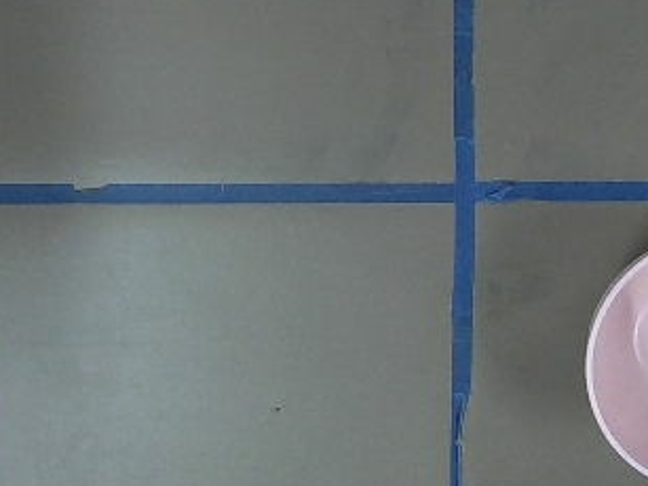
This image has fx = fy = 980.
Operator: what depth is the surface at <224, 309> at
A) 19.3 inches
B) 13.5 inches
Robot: A
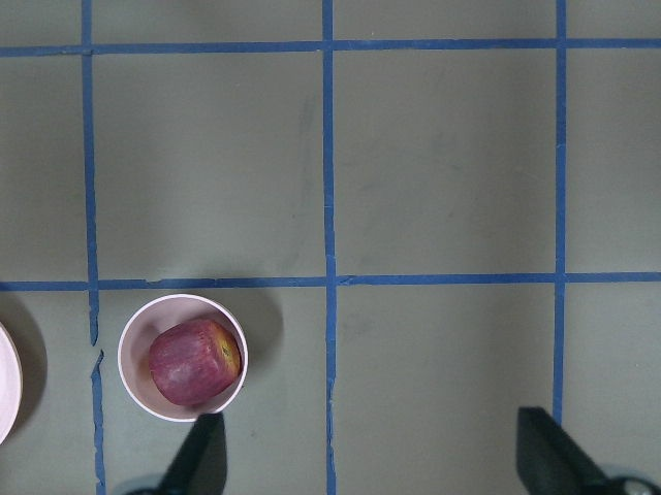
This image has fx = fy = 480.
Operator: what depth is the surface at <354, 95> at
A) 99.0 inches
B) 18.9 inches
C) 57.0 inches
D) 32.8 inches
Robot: B
